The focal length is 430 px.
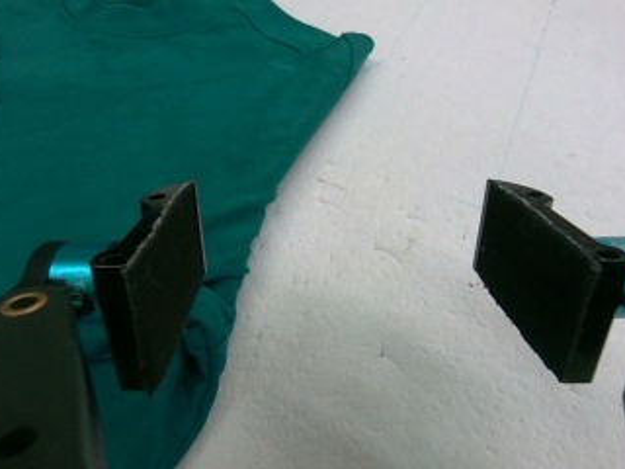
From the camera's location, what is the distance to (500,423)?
0.379 feet

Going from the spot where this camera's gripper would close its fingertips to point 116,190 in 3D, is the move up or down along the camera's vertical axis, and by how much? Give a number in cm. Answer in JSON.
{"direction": "up", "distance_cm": 2.4}

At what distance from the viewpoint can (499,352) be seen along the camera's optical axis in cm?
12.7

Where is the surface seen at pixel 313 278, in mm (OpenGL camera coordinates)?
(0, -15, -145)

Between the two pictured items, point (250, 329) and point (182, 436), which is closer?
point (182, 436)

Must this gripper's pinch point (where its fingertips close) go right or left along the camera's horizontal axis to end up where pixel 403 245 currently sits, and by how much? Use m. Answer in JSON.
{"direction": "right", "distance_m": 0.025}

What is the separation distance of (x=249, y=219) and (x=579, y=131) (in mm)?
149

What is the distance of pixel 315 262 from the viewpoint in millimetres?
149

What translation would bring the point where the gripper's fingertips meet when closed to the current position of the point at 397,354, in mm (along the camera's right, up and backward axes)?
(18, -30, -15)

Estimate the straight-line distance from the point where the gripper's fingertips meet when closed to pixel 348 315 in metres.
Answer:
0.031

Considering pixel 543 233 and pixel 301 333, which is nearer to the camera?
pixel 543 233

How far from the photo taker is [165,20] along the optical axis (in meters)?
0.249

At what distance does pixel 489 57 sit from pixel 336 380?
190 mm

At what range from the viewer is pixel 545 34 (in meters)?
0.238

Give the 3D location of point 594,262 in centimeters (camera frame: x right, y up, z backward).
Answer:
(4.6, -0.5, -7.0)

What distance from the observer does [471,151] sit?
181mm

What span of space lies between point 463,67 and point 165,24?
0.171 meters

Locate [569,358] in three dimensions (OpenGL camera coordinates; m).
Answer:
(0.046, -0.022, -0.077)

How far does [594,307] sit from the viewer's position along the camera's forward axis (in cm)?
7.2

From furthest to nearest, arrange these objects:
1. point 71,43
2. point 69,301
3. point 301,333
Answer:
point 71,43
point 301,333
point 69,301

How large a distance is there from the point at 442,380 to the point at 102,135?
168 mm

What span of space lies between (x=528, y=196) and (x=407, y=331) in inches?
2.27

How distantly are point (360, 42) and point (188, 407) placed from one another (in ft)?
0.593

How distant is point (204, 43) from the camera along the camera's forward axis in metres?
0.233

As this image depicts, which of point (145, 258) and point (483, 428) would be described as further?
point (483, 428)

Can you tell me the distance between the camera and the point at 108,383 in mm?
103

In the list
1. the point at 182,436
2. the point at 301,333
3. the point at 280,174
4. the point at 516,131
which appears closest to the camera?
the point at 182,436
